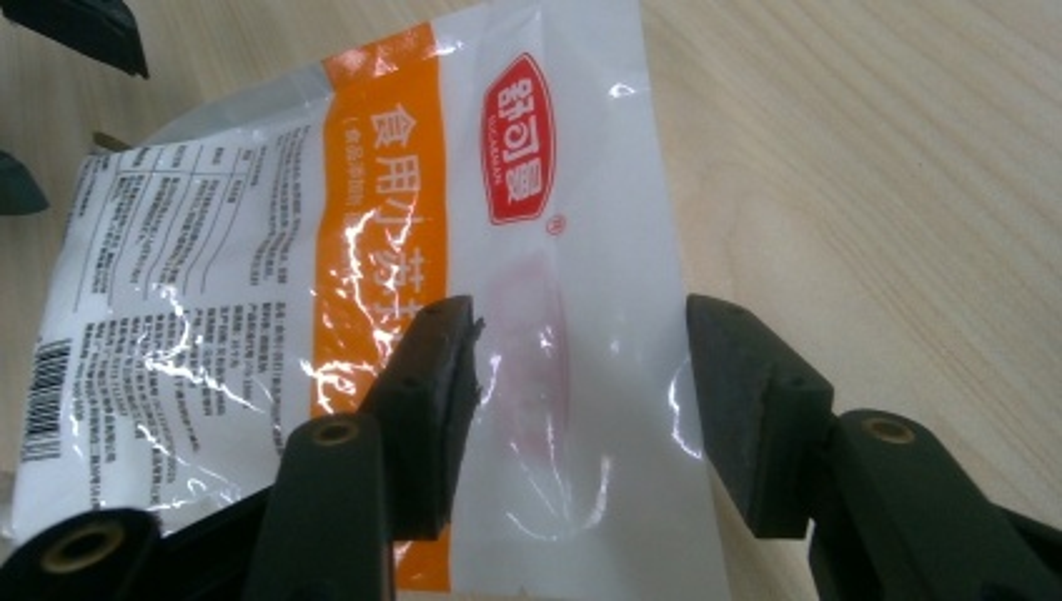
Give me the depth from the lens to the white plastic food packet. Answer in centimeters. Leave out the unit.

14

